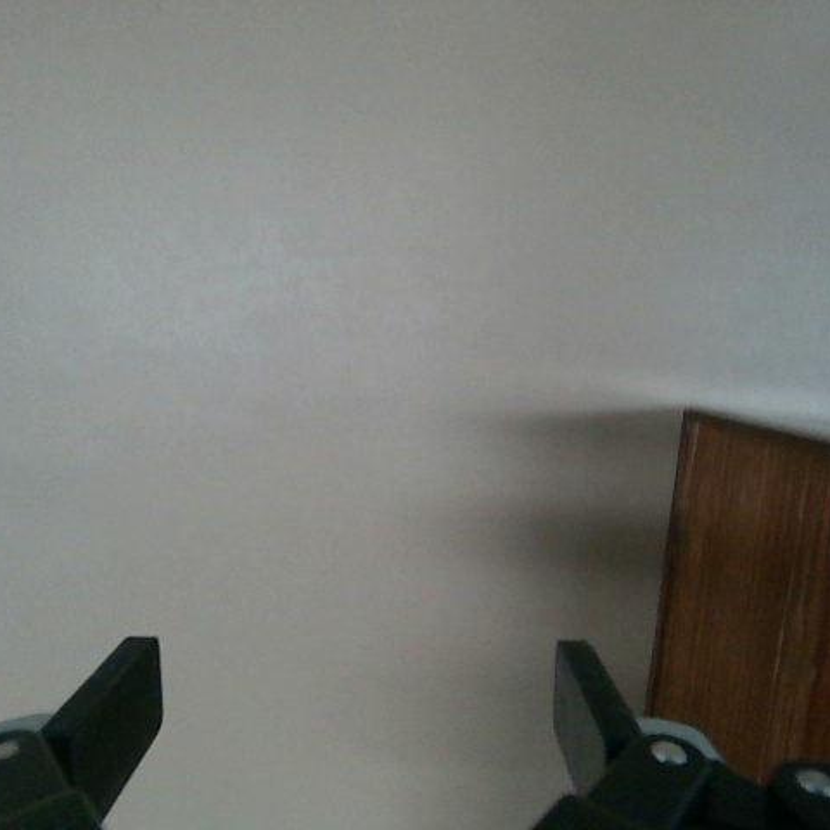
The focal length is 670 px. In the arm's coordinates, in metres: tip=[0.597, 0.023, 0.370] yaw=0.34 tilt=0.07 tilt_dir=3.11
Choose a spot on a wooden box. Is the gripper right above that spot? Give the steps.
Wooden box: at (784, 607)
Going straight down, the gripper lands at: (417, 469)
Error right in the image: about 0.203 m
Error up in the image: about -0.054 m
Image right, in the arm's axes = (cos(yaw), sin(yaw)) = (cos(0.34), sin(0.34)) = (0.943, 0.333)
Image up, in the arm's axes = (-sin(yaw), cos(yaw)) = (-0.333, 0.943)
Move = error right * image right + error up * image up = 0.203 * (0.943, 0.333) + (-0.054) * (-0.333, 0.943) = (0.209, 0.017) m
Goal = tip + move = (0.597, 0.023) + (0.209, 0.017) = (0.806, 0.040) m
Distance to move = sqrt(0.209^2 + 0.017^2) = 0.210 m
Lined up (within 0.02 m)? 0.210 >= 0.02, so no
